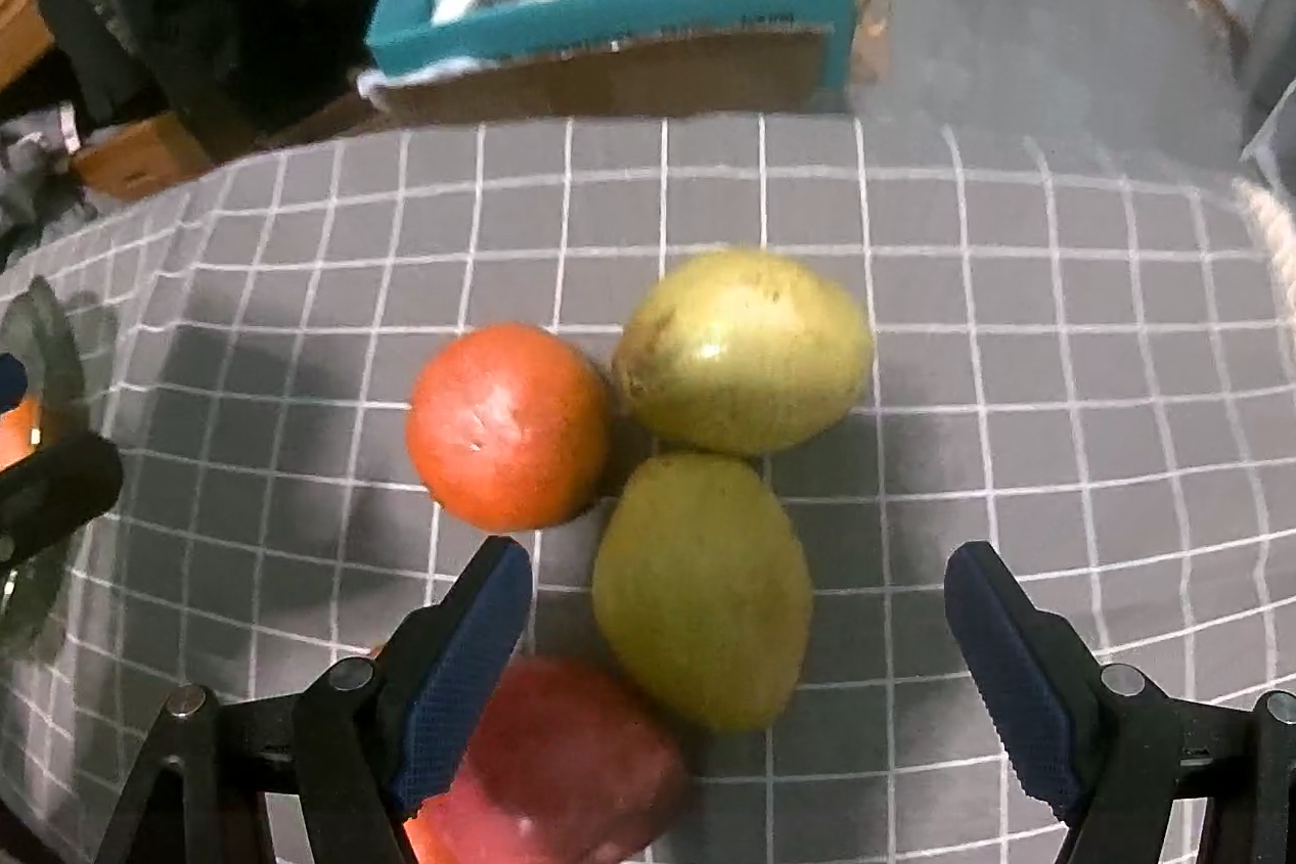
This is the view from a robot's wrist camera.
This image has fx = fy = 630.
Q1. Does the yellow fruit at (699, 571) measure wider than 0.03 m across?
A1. Yes

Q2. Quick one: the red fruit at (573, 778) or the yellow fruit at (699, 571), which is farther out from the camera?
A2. The yellow fruit

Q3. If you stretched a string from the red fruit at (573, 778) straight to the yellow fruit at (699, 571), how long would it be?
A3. 6.2 cm

